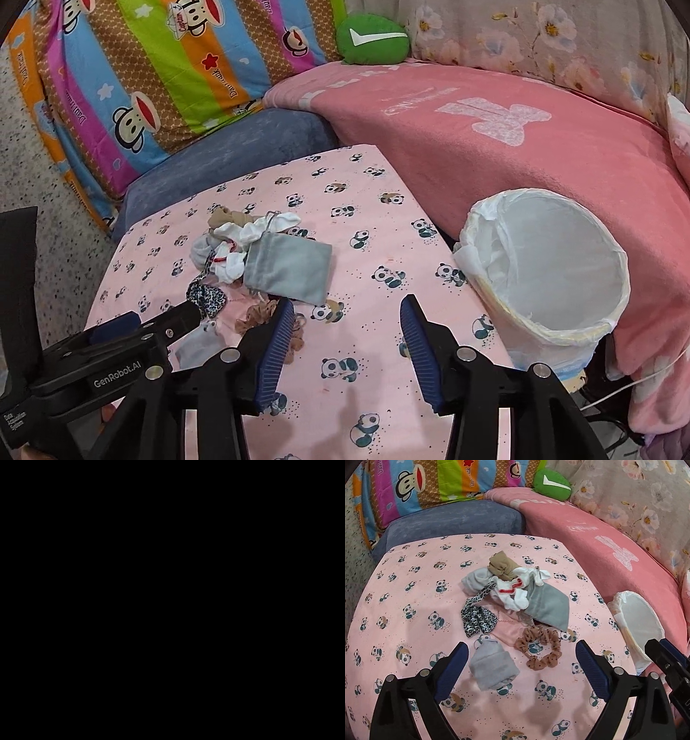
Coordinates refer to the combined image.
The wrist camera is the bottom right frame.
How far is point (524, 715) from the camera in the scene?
0.500 feet

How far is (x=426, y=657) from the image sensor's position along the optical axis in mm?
179

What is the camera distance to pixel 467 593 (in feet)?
0.88

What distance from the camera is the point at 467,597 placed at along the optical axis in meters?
0.26

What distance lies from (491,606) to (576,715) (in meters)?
0.24

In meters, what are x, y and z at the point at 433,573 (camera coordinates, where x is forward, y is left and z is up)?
(0.289, 0.197, 0.062)

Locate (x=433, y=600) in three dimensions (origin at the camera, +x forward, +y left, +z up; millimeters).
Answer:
(245, 164, 0)

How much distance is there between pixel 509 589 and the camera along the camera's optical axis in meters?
0.23

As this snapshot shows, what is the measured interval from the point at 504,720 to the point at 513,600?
179 millimetres

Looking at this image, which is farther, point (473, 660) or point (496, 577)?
point (496, 577)

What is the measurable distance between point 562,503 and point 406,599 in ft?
3.50

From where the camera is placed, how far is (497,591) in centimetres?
22.5

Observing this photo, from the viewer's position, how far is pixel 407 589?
0.25m

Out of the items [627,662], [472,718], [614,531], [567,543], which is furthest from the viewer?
[614,531]

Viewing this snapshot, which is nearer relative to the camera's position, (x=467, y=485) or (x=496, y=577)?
(x=496, y=577)

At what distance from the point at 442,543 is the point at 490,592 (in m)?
0.28

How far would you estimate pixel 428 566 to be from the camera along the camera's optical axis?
11.93 inches

